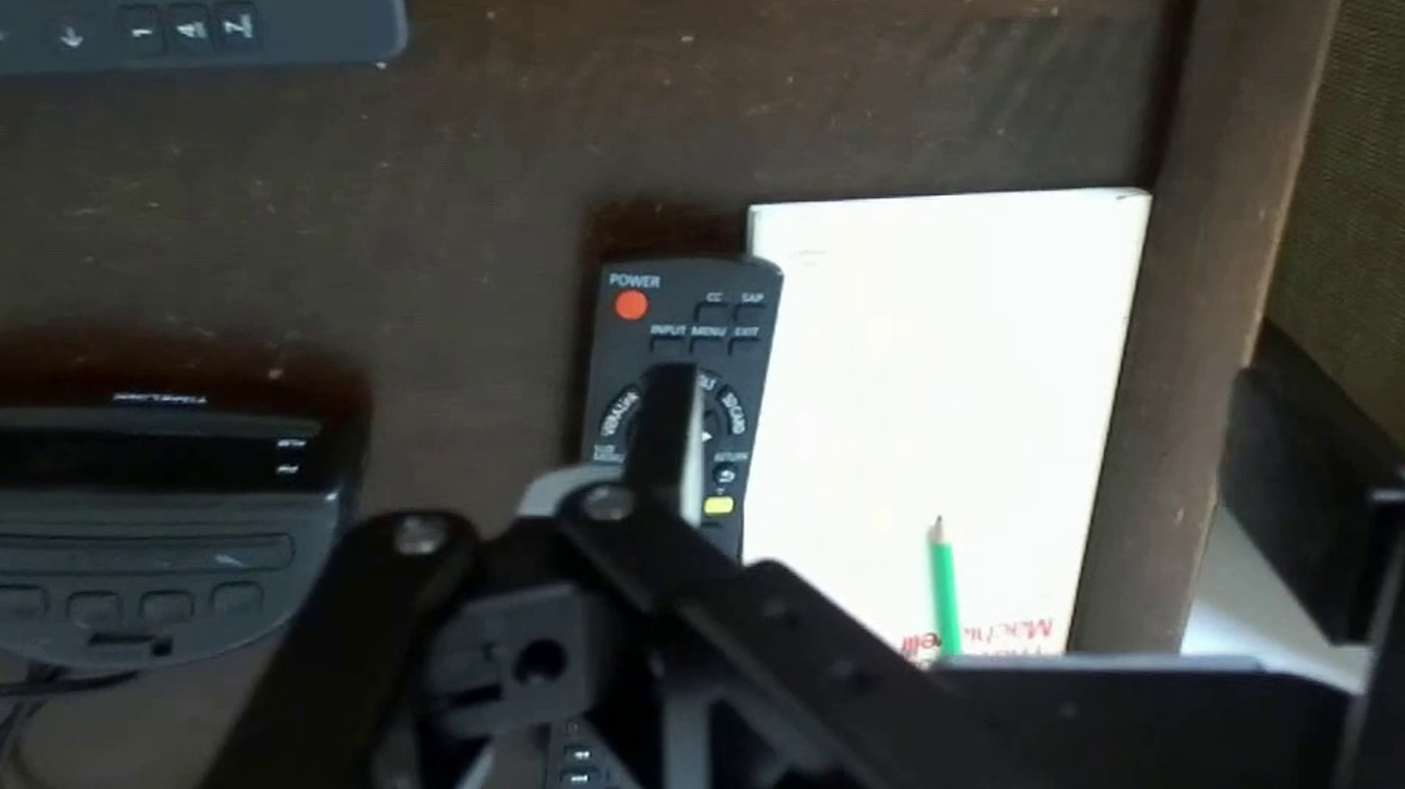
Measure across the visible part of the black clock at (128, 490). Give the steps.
Actual size ≈ 6.8 cm
Edge pixels: (128, 391), (130, 670)
Size in the image = sqrt((130 - 128)^2 + (670 - 391)^2) = 279 px
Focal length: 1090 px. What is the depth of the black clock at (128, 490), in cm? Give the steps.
Depth = focal length * actual size / size in the image = 1090 * 6.8 / 279 = 26.6 cm
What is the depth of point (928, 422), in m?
0.346
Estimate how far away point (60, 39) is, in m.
0.226
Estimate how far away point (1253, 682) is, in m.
0.093
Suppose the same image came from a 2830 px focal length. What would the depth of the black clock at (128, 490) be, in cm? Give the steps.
Depth = focal length * actual size / size in the image = 2830 * 6.8 / 279 = 69.0 cm
